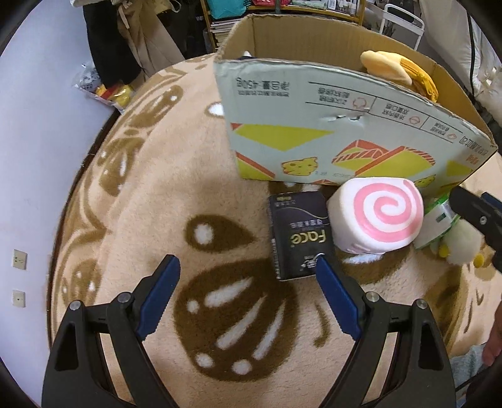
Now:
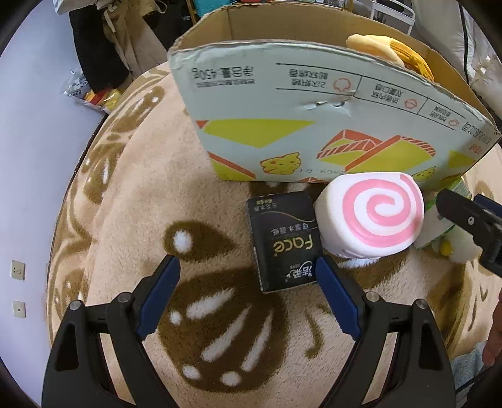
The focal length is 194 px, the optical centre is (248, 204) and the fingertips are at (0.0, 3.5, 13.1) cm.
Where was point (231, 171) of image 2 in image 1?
[253, 170]
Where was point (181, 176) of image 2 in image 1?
[204, 173]
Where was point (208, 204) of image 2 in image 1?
[229, 199]
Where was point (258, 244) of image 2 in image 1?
[277, 236]
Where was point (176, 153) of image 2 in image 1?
[198, 151]
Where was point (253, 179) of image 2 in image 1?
[272, 178]
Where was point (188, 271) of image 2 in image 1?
[208, 262]
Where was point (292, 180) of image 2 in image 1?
[308, 181]
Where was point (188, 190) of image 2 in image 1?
[210, 186]
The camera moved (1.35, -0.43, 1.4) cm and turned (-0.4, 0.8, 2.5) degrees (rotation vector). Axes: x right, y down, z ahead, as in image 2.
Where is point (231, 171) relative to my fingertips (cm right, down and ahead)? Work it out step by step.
In image 1: (253, 170)
Lens distortion: small
Without the rotation = (253, 170) rotated by (0.4, -0.8, -2.5) degrees = (249, 168)
Disparity in x = 249 - 231 = 18 px
Pixels from centre = 249 - 248 = 1 px
Depth = (focal length · move right - pixels from centre · move ahead) / disparity = (194 · 1.35 - 1 · 1.4) / 18 = (261.9 - 1.4) / 18 = 260.5 / 18 = 14.5 cm
Right of the camera = (x - centre x) · depth / focal length = (231 - 248) · 14.5 / 194 = -1.3 cm
Down from the camera = (y - centre y) · depth / focal length = (171 - 204) · 14.5 / 194 = -2.5 cm
From the fingertips = (right, down, depth) - fingertips = (-1.3, -2.5, 14.5) - (0.0, 3.5, 13.1) = (-1.3, -6.0, 1.4) cm
Between the fingers? no
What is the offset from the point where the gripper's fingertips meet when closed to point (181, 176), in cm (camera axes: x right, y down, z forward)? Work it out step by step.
In image 1: (204, 173)
Lens distortion: small
Without the rotation = (204, 173) rotated by (0.4, -0.8, -2.5) degrees = (200, 174)
Disparity in x = 200 - 181 = 19 px
Pixels from centre = 200 - 248 = -48 px
Depth = (focal length · move right - pixels from centre · move ahead) / disparity = (194 · 1.35 - (-48) · 1.4) / 19 = (261.9 - (-67.2)) / 19 = 329.1 / 19 = 17.3 cm
Right of the camera ≈ -6.2 cm
Down from the camera ≈ -2.6 cm
From the fingertips = (right, down, depth) - fingertips = (-6.2, -2.6, 17.3) - (0.0, 3.5, 13.1) = (-6.2, -6.1, 4.2) cm
Between the fingers? no
